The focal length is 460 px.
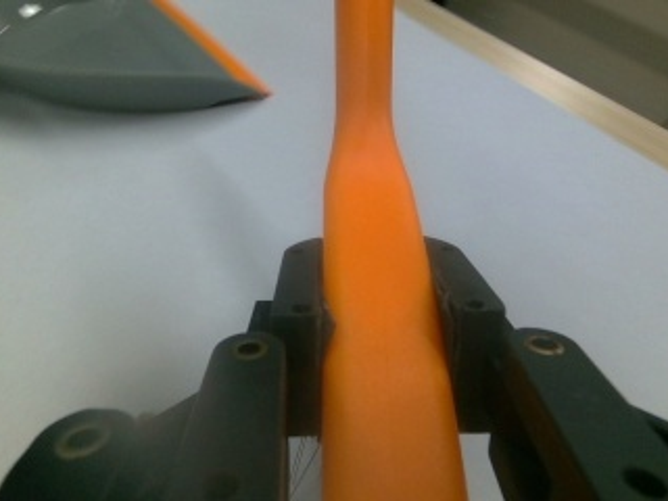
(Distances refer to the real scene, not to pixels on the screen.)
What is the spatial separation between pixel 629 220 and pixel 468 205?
3.41 inches

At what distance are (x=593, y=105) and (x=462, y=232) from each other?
0.769 ft

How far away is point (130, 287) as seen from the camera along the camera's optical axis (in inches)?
6.70

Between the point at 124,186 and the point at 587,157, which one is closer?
the point at 124,186

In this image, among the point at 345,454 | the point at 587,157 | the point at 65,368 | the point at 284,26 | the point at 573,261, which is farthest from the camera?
the point at 284,26

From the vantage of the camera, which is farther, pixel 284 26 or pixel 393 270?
pixel 284 26

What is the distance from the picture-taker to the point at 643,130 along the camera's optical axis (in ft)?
1.13

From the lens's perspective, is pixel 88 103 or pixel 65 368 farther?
pixel 88 103

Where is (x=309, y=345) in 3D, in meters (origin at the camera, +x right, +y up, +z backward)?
(-0.004, -0.016, -0.076)

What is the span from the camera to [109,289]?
16.8 cm

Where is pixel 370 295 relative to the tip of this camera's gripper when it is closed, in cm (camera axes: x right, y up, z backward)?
(0.0, -0.2, 2.9)

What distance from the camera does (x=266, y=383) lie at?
6.2 centimetres

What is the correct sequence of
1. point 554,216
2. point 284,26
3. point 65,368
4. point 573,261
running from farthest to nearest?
1. point 284,26
2. point 554,216
3. point 573,261
4. point 65,368

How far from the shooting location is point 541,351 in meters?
0.07

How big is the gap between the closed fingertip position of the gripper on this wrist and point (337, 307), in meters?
0.03

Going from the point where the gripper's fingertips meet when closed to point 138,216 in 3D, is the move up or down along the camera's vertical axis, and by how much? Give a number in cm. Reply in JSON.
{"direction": "up", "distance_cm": 2.1}

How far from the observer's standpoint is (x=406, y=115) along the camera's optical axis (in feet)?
0.92

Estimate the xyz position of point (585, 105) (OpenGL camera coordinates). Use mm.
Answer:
(199, 115, -359)

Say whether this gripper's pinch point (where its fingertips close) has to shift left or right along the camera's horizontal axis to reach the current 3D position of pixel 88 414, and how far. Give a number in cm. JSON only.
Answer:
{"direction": "left", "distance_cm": 4.0}

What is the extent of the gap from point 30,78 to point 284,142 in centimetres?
12.9

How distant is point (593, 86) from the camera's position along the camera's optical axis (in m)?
1.26

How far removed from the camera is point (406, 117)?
0.908ft

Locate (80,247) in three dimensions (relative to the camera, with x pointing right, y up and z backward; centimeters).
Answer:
(-10.2, 0.1, -18.0)

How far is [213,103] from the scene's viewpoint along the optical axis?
0.26 m

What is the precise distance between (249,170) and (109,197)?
65mm

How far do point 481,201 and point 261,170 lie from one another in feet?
0.37

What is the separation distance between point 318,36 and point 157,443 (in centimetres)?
33.8
